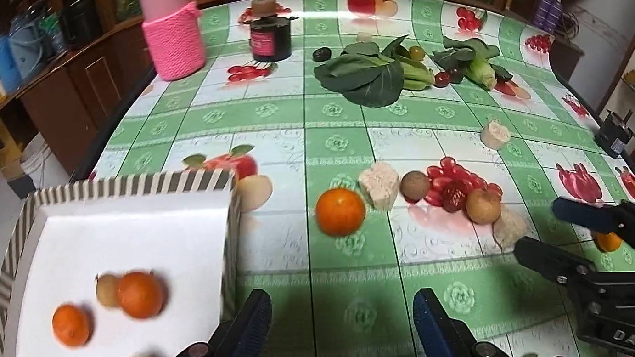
Operator: Is the breadth of the small brown fruit smaller than 45 millimetres?
Robot: yes
Operator: So how far is the white tray at (126, 236) from the small brown fruit at (415, 185)?
Robot: Roughly 227 millimetres.
Operator: Is the worktop or the white tray the nearer one?
Robot: The white tray is nearer.
Operator: How far is the small brown fruit from where the picture was taken?
Robot: Roughly 203 millimetres.
